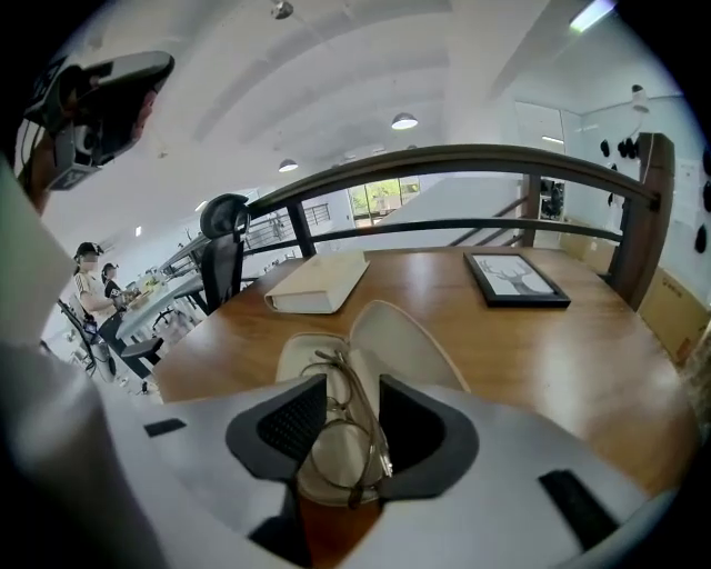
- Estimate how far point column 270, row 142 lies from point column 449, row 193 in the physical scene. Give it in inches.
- Best guess: 201.9in.
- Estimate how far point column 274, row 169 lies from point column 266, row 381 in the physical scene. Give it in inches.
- Best guess: 248.5in.
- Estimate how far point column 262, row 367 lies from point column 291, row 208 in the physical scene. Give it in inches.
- Best guess: 24.2in.
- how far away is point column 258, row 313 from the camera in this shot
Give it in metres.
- 0.335m from the camera.
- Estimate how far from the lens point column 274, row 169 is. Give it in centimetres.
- Point column 274, row 169 sits about 441.0cm away.
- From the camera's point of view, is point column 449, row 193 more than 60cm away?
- Yes.
